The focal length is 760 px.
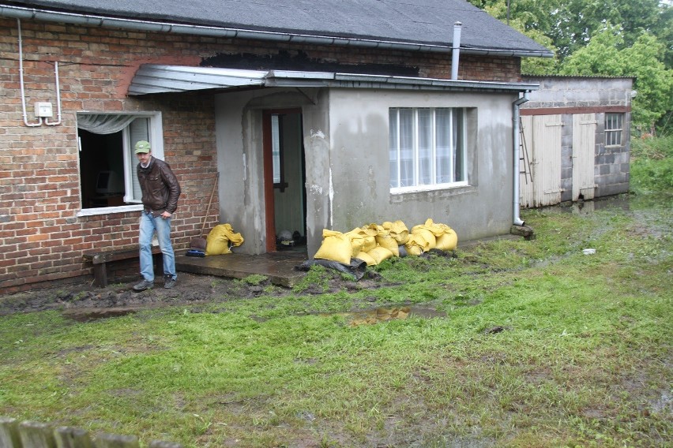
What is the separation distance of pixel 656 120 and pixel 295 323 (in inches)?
1165

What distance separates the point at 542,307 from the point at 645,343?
148 cm

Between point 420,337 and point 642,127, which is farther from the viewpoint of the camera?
point 642,127

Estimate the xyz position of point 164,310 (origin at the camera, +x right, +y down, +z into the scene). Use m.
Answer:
(-2.00, 1.01, 8.89)

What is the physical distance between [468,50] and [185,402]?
11213mm

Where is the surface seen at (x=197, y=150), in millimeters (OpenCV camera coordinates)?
(-2177, -1153, 11914)

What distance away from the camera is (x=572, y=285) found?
9438mm

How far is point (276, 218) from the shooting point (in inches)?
516

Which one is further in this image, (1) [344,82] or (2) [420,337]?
(1) [344,82]

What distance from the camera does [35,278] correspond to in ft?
32.9

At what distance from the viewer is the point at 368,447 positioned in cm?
495

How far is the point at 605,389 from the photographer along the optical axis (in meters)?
5.84

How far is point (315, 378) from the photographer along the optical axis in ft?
20.4

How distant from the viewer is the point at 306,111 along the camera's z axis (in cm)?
1089

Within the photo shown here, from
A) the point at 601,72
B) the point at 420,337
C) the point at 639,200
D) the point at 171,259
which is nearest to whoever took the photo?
the point at 420,337

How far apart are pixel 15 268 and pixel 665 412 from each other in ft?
25.8

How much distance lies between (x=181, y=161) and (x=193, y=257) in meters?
1.49

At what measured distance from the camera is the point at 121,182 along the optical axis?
1157cm

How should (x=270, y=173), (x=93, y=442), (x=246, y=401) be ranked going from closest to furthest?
(x=93, y=442) < (x=246, y=401) < (x=270, y=173)

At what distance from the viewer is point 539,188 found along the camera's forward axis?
18.3 m

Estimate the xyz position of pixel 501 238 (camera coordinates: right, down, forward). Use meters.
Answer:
(2.98, 0.26, 13.76)

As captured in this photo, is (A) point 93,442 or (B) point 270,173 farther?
(B) point 270,173

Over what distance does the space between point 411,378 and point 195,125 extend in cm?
694
